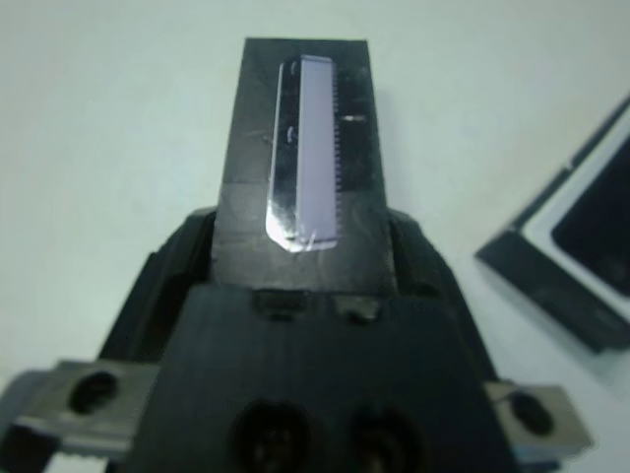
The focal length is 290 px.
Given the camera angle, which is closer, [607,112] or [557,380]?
[557,380]

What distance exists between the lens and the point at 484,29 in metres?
0.178

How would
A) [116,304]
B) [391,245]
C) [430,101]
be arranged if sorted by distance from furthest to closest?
[430,101], [116,304], [391,245]

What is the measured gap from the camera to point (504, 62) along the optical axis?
165 millimetres

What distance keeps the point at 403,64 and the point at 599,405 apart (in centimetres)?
17.6

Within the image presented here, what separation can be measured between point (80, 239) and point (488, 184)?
0.178 metres

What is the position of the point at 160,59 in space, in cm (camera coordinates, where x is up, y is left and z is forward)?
(10.0, 7.8, 16.1)

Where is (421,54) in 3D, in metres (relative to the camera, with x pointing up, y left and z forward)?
(0.105, -0.070, 0.166)

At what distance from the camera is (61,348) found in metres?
0.103

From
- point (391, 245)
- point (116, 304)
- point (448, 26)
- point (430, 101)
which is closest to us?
point (391, 245)

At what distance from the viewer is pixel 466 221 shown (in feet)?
0.404

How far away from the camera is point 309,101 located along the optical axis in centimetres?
10.7

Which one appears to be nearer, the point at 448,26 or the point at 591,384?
the point at 591,384

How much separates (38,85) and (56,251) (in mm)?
105

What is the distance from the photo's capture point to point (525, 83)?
0.159m

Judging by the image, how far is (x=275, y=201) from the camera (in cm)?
9.2

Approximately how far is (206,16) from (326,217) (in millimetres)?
170

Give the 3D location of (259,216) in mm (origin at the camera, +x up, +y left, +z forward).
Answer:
(7, 13, 90)

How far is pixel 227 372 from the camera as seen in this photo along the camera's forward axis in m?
0.044

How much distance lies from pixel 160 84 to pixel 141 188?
65 mm

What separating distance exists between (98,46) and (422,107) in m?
0.186

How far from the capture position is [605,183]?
10.4cm

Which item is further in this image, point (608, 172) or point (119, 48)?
point (119, 48)
